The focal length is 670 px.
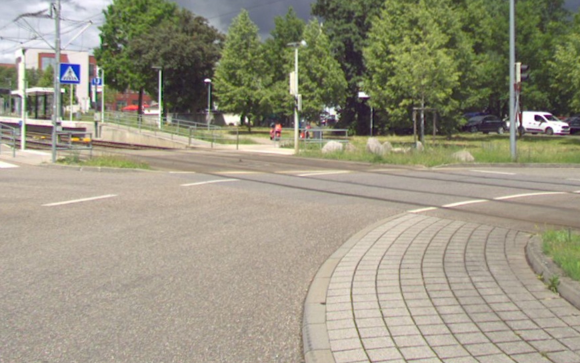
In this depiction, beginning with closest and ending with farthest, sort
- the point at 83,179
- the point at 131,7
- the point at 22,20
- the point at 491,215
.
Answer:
the point at 491,215 < the point at 83,179 < the point at 22,20 < the point at 131,7

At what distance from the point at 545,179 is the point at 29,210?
11559mm

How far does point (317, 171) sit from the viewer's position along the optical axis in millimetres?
18871

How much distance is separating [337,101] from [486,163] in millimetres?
25986

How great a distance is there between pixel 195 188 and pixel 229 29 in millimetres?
36589

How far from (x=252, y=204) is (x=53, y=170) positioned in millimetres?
10087

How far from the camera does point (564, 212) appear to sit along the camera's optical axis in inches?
379

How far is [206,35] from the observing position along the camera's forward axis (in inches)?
2204

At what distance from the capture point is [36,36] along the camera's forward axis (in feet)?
127

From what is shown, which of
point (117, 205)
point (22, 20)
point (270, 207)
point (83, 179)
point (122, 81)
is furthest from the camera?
point (122, 81)

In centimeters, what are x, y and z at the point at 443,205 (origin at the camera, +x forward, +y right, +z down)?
(1084, 252, 38)

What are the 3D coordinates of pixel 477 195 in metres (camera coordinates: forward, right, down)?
(12.08, 3.45, 0.25)

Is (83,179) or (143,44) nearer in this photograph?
(83,179)

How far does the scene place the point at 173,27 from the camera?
5786 cm

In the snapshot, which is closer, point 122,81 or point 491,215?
point 491,215

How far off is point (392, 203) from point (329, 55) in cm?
3153

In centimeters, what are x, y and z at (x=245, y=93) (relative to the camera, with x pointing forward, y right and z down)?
(4746, -310, -614)

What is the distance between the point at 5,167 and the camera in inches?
819

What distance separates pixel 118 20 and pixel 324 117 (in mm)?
35258

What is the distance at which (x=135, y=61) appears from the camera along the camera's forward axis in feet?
206

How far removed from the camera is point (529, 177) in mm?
16682

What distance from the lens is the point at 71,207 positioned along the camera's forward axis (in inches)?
463

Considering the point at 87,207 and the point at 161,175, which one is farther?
the point at 161,175
